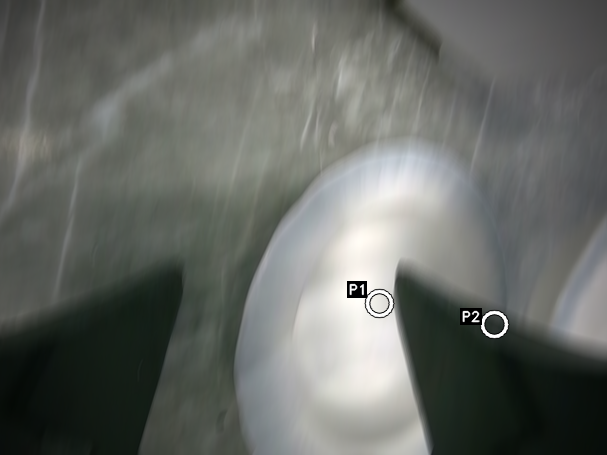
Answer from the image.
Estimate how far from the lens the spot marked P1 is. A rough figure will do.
25cm
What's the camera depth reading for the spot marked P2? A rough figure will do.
9cm
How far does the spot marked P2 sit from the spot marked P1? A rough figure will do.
16cm
